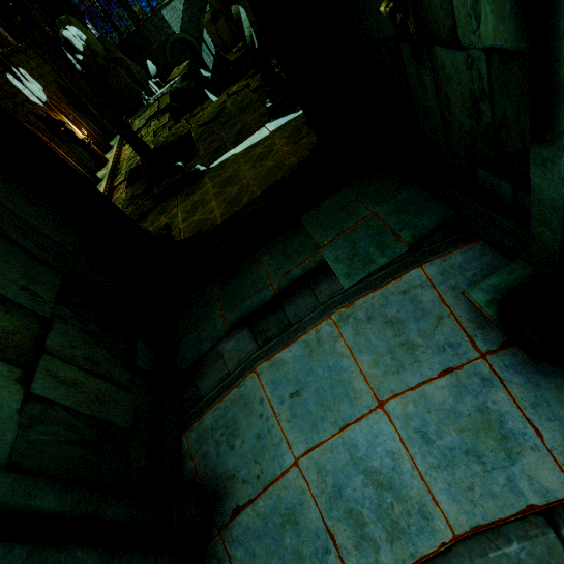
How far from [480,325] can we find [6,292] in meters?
4.16

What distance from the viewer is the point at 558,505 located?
79.4 inches

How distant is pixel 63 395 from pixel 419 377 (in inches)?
121

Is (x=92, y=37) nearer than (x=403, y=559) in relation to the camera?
No

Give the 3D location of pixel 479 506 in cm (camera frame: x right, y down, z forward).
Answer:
(125, 142, 218)

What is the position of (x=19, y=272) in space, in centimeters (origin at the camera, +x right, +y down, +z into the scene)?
(-259, -9, 319)

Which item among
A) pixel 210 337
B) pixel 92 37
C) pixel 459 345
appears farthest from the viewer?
pixel 92 37

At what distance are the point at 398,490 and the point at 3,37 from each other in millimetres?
27542

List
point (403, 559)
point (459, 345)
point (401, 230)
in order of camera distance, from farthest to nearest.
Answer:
point (401, 230) > point (459, 345) > point (403, 559)

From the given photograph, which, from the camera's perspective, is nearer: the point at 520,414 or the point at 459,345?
the point at 520,414

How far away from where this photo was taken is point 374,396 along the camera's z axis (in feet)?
9.48

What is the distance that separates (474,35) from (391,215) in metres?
1.95

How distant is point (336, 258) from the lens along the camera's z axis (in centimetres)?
403

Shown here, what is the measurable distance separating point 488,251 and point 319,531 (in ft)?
9.05

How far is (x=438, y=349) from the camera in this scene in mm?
2851

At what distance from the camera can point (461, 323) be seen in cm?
288

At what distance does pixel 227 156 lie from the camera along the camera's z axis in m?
9.66

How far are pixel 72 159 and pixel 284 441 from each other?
19.9 metres

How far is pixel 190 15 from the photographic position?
35228mm

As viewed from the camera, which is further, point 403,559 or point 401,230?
point 401,230

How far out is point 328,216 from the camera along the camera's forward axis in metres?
4.49

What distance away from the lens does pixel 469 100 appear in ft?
8.48

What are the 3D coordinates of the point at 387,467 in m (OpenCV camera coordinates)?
(0.79, 1.39, 2.55)
